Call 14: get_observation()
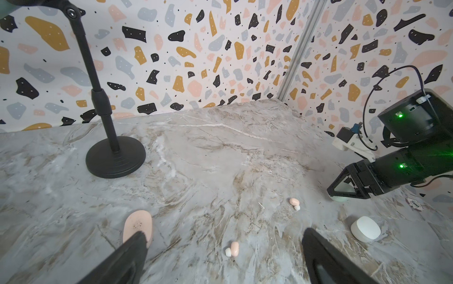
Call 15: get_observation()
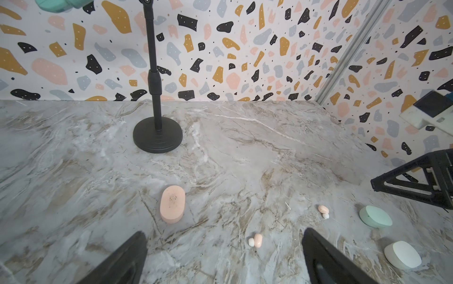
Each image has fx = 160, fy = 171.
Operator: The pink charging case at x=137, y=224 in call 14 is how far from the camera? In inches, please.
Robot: 9.9 inches
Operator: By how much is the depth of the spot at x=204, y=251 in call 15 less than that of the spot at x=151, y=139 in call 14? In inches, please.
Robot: 6.8 inches
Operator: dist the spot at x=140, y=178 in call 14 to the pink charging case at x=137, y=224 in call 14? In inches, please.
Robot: 4.4 inches
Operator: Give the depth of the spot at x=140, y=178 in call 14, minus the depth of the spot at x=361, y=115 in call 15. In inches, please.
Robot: -13.1 inches
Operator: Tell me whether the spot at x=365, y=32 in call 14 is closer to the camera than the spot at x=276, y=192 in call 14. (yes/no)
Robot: No
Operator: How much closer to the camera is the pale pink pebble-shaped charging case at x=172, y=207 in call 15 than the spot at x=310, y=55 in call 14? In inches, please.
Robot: 17.5 inches
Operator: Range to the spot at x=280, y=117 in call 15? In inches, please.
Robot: 23.4 inches
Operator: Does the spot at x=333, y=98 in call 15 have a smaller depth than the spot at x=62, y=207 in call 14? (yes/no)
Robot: No
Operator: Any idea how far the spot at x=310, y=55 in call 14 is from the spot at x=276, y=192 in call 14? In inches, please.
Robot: 25.5 inches
